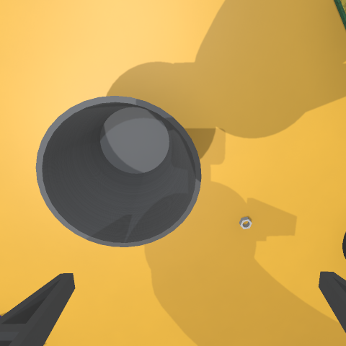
Estimate the distance between the camera and the spot at (75, 172).
[A] 11.8 cm
[B] 18.5 cm
-> B
What's the camera depth reading for the nut at pixel (247, 224)?
[A] 12.5 cm
[B] 26.0 cm
[C] 18.1 cm
-> B
Say the depth of the cup at pixel (118, 172).
[A] 14.5 cm
[B] 23.2 cm
[C] 36.9 cm
-> B
Is the spot at (250, 293) further back in the scene than the spot at (4, 187)?
[A] Yes
[B] No
-> A
Which has more distance from the camera: the spot at (259, 131) or the spot at (82, 135)?
[A] the spot at (82, 135)
[B] the spot at (259, 131)
-> B
What's the camera's distance to the spot at (288, 213)?
[A] 52.0 cm
[B] 26.0 cm
[C] 36.8 cm
-> B
Give the 3D distance separating the spot at (4, 187) and the nut at pixel (247, 224).
[A] 10.2 cm
[B] 21.2 cm
[C] 4.9 cm
[D] 43.9 cm
-> B
